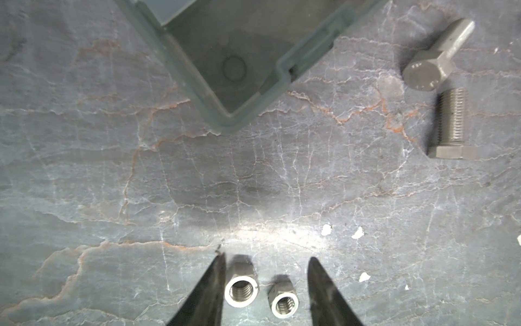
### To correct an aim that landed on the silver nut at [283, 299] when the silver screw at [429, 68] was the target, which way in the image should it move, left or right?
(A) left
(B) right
(B) right

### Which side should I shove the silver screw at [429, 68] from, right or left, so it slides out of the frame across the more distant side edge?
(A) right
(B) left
(A) right

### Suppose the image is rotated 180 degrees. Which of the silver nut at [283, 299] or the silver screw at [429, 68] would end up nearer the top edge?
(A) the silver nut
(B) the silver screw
(A) the silver nut

